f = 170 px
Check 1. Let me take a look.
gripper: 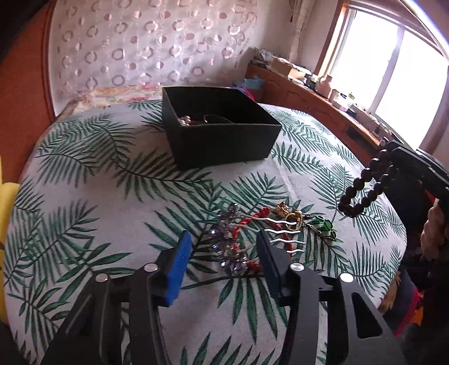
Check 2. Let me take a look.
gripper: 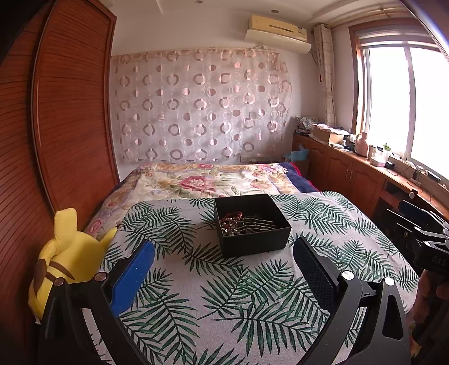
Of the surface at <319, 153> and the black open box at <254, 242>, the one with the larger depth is the surface at <319, 153>.
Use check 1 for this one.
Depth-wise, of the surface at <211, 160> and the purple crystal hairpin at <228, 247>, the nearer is the purple crystal hairpin at <228, 247>.
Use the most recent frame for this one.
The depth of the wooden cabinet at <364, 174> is 109.7 centimeters.
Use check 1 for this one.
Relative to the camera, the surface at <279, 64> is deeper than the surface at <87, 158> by 125.3 centimeters.
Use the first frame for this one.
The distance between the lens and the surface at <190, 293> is 11.0 centimeters.
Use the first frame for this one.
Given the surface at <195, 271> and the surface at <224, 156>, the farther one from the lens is the surface at <224, 156>.
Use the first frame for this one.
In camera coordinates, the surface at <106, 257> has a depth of 10.8 centimeters.
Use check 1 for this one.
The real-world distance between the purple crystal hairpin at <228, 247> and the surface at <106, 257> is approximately 10.2 centimeters.
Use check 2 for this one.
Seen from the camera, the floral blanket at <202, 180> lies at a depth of 130.4 centimeters.
